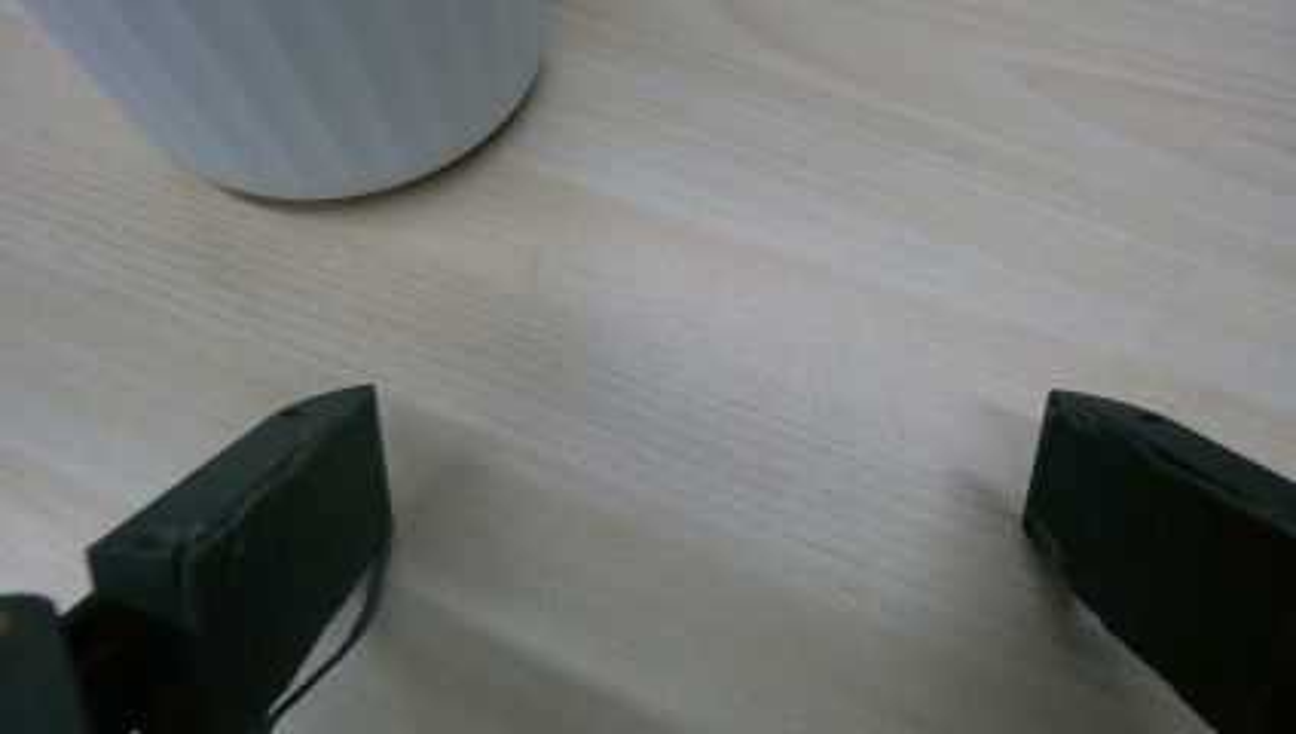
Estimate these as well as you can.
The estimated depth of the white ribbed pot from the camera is 98 mm.
